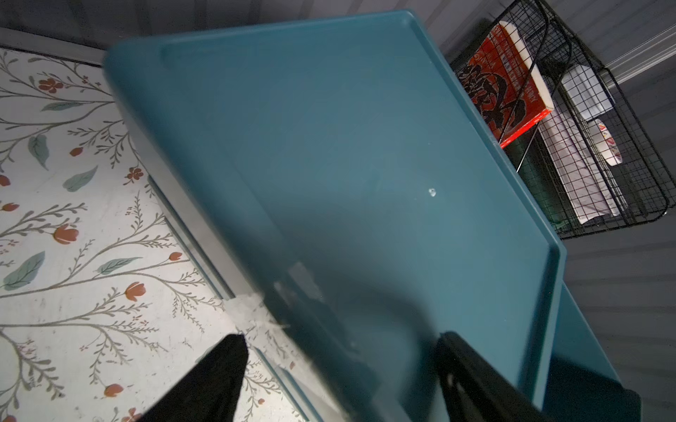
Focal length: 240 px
how far sideways is the red book from the tool tip
Measure in inches. Use a full sentence.
Answer:
To line the gripper up with the red book, it needs to move 9.0 inches right.
Distance the end effector must still advance to draw even with the red book in inches? Use a full sentence.
Answer:
The fingertips would draw even with the red book after a forward move of 12.9 inches.
Do the fingers need to come up or go down in the wrist cam's view to aim at the red book? Use a full sentence.
Answer:
Pointing the TCP at the red book means moving it in the image up.
